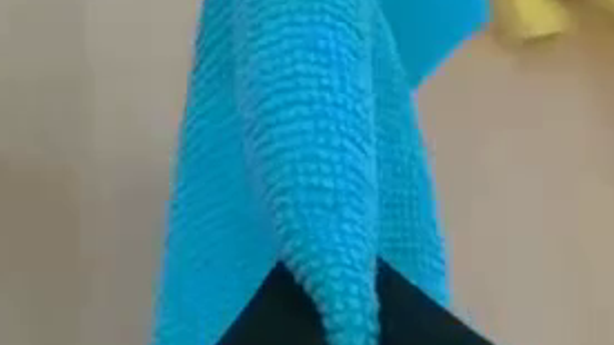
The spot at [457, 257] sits 0.278 meters from the camera.
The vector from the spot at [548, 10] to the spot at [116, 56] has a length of 0.208 meters.
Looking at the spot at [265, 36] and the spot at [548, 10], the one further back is the spot at [548, 10].
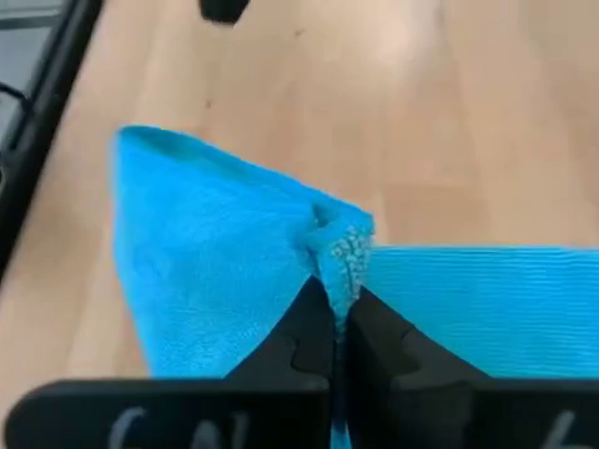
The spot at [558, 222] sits 0.183 meters from the camera.
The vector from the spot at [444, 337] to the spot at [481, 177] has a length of 0.082 meters.
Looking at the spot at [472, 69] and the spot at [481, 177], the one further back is the spot at [472, 69].
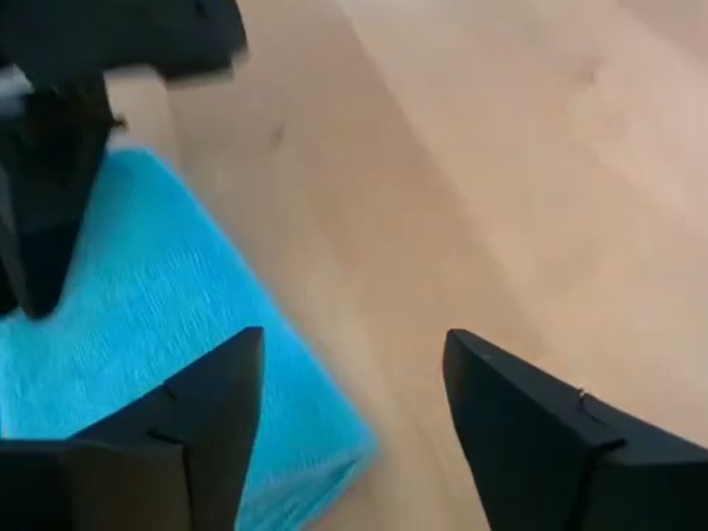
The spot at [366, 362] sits 0.152 meters from the camera.
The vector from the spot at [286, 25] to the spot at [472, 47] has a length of 0.095 meters.
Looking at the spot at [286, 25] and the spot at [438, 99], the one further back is the spot at [286, 25].
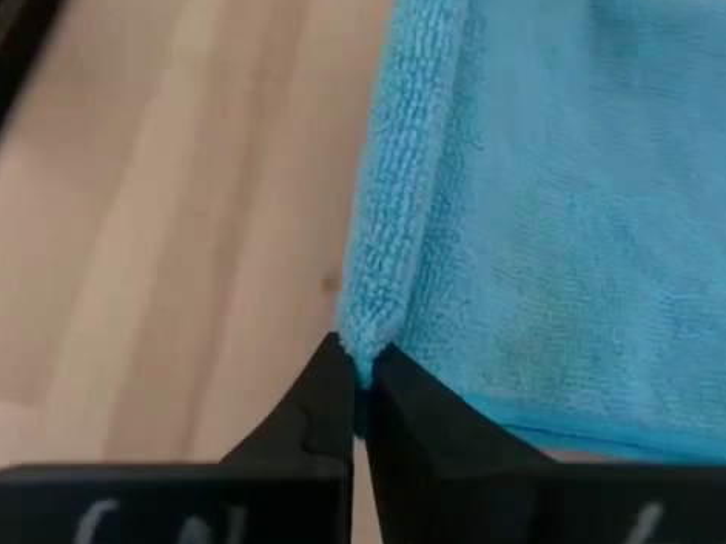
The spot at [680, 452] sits 0.146 meters from the camera.
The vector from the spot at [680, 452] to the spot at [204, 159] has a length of 0.167 meters.
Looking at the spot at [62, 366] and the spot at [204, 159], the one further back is the spot at [204, 159].
